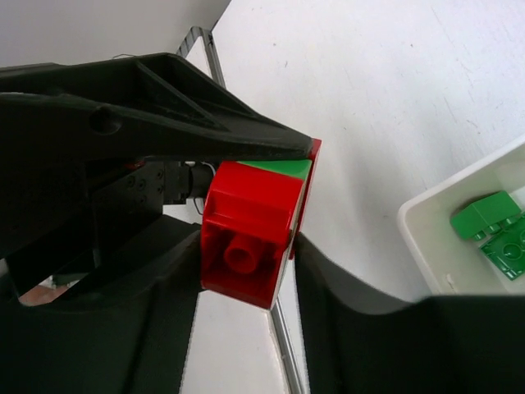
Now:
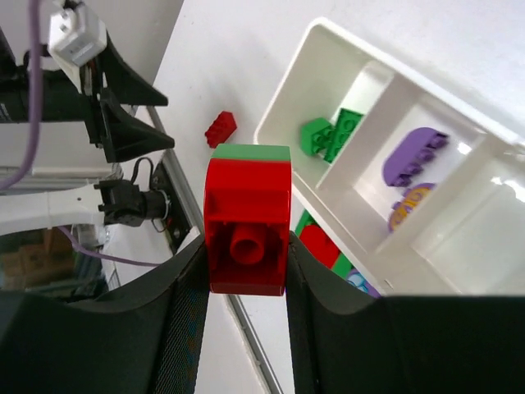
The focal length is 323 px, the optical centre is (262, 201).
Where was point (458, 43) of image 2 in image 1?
out of view
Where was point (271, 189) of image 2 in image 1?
moved
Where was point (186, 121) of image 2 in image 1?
[259, 88]
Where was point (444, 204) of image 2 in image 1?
out of view
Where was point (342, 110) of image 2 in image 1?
out of view
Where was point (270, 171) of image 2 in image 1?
moved
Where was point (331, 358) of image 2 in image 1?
on the gripper
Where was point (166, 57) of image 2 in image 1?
out of view
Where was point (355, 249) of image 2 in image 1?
out of view
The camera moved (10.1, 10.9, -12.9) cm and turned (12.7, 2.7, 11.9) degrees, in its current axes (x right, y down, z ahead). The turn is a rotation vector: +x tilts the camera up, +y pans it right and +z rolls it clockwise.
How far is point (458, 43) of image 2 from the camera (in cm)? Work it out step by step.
In image 1: out of view, so can't triangulate
Estimated depth ≈ 28.9 cm
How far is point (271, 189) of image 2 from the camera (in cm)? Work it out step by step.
In image 1: it moved, so can't triangulate
Estimated depth ≈ 11.9 cm
